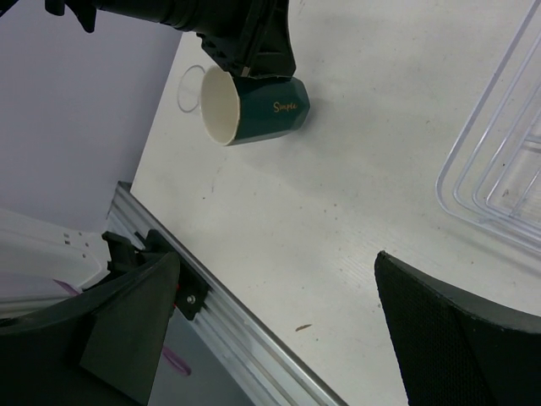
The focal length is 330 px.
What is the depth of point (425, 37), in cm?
35.0
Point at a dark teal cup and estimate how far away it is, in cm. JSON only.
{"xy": [243, 109], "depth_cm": 32.8}
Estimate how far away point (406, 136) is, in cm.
35.2
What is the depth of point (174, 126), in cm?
64.6
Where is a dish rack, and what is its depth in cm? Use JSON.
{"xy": [489, 179], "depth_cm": 29.9}
